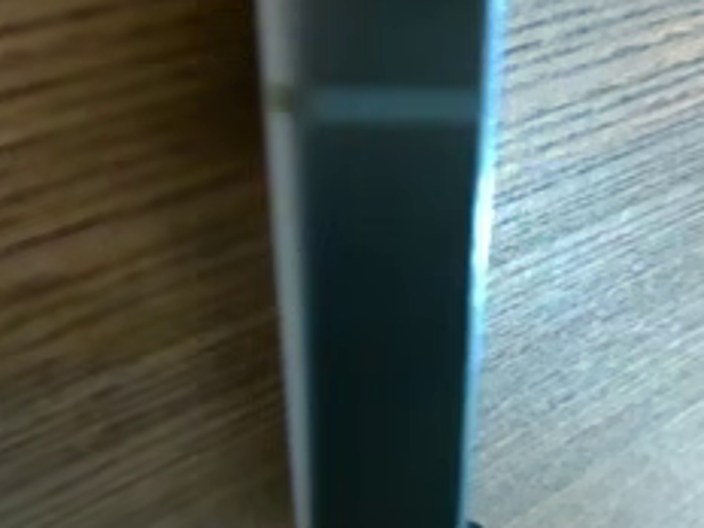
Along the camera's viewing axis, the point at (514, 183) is 6 in out.
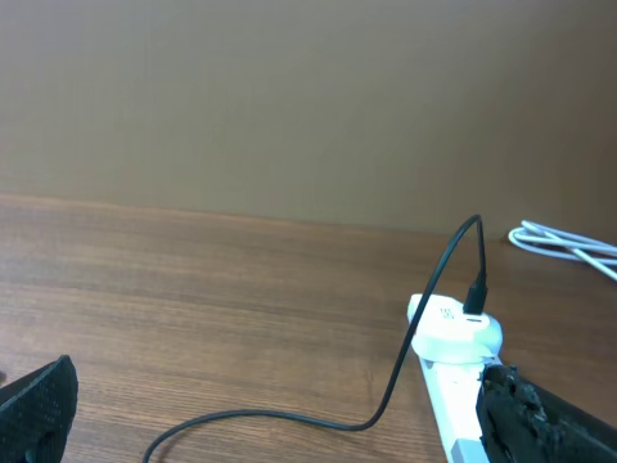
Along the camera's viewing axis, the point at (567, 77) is 22 in out.
